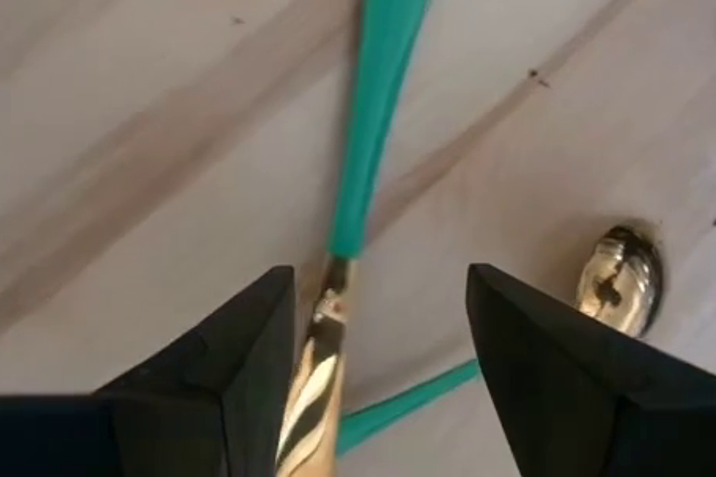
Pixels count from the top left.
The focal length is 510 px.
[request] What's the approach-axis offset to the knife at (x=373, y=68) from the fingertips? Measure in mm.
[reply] 51 millimeters
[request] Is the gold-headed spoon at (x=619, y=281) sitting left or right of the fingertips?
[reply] right
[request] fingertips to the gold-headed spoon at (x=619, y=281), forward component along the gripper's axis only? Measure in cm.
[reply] 5.6 centimeters
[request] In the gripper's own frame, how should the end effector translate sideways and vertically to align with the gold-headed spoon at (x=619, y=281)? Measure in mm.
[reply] right by 89 millimeters, down by 32 millimeters
